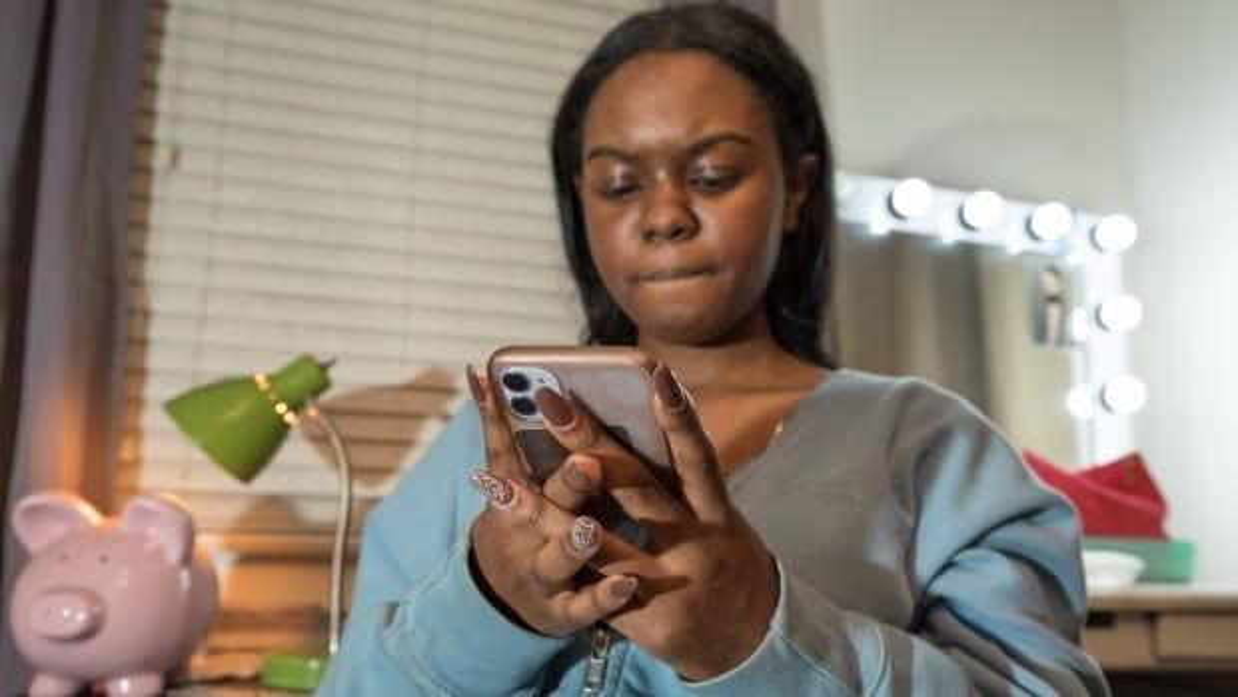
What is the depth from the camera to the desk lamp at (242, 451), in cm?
112.7
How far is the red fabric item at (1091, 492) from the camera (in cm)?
151.3
